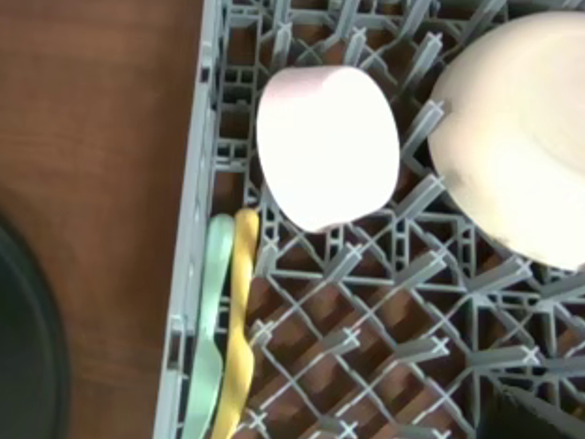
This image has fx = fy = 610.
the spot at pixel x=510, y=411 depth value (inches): 3.7
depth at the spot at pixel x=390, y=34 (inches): 21.4
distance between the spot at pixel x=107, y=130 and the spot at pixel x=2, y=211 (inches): 4.3
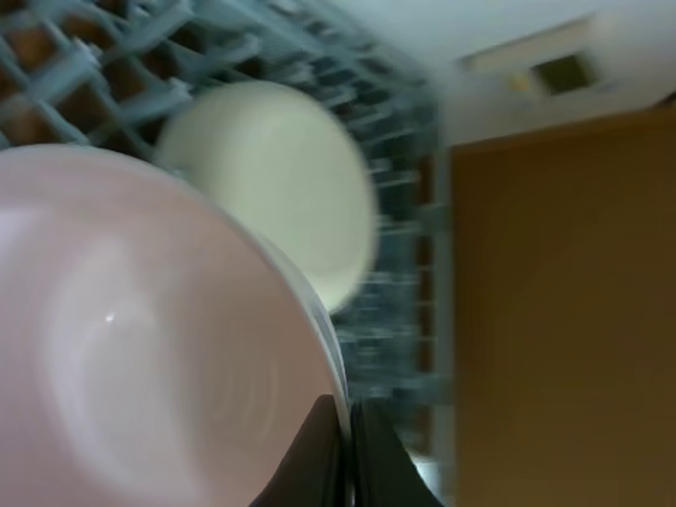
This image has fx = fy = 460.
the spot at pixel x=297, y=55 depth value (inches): 16.8
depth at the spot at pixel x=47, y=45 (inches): 11.5
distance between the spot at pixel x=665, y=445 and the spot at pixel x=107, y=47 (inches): 27.5
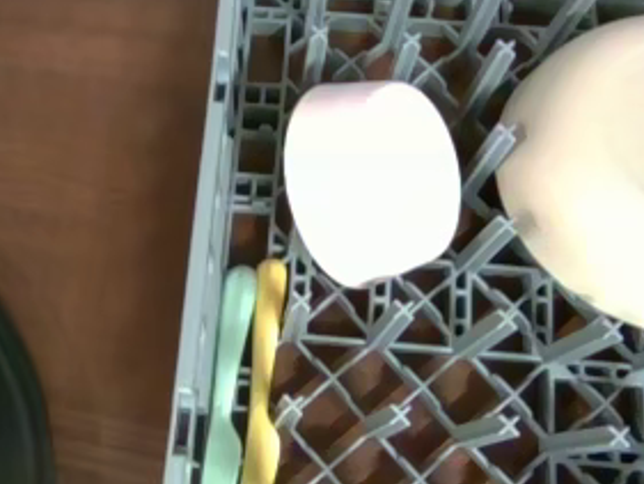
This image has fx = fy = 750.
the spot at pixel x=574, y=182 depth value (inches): 16.3
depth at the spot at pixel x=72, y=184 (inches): 19.4
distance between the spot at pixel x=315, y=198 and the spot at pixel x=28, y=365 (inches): 8.3
